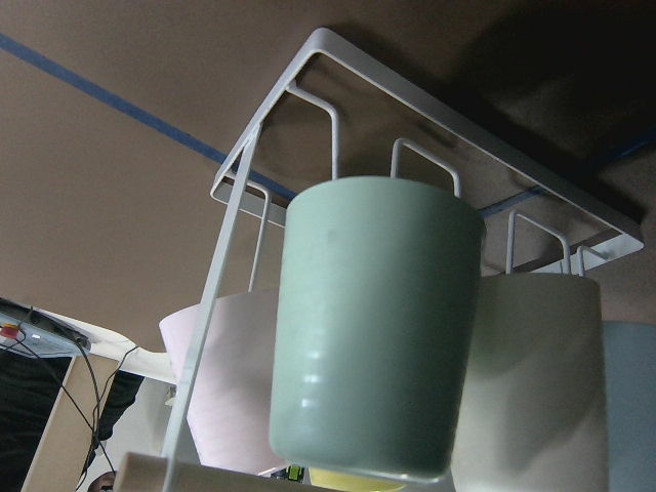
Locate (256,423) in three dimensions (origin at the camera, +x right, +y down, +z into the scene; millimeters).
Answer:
(-34, 82, 223)

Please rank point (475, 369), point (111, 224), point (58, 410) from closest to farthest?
point (475, 369), point (111, 224), point (58, 410)

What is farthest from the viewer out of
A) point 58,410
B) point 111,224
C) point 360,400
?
point 58,410

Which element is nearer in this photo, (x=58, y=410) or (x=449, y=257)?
(x=449, y=257)

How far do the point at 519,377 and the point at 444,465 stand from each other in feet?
0.181

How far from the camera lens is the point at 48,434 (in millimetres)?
1030

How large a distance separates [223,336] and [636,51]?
8.53 inches

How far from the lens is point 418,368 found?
136 millimetres

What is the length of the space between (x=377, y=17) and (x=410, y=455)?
0.163m

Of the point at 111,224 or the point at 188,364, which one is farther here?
the point at 111,224

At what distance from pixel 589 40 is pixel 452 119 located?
62mm

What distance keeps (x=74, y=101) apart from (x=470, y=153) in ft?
0.700

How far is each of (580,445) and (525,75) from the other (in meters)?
0.151

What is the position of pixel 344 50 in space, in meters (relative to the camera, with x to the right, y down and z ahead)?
(0.007, -0.083, 0.200)

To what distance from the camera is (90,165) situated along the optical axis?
30.2 cm

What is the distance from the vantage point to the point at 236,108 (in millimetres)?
245

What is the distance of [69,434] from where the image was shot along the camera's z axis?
1052 mm

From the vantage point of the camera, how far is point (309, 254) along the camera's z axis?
0.153 metres

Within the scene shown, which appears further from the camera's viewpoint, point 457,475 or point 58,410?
point 58,410

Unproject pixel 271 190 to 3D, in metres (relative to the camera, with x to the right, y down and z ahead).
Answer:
(-0.036, -0.037, 0.303)

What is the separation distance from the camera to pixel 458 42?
198mm

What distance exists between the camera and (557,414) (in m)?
0.172

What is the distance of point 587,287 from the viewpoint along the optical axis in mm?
188
